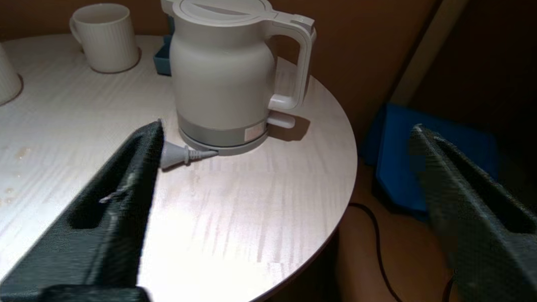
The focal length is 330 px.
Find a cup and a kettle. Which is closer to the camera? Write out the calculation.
Cup: pixel (113, 56), depth: about 57.6 cm
Kettle: pixel (227, 20), depth: about 34.1 cm
Depths: 34.1 < 57.6
Answer: kettle
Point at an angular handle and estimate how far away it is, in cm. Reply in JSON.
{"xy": [290, 25], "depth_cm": 34.9}
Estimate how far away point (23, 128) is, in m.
0.48
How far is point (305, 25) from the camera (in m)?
0.35
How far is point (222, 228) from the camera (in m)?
0.37
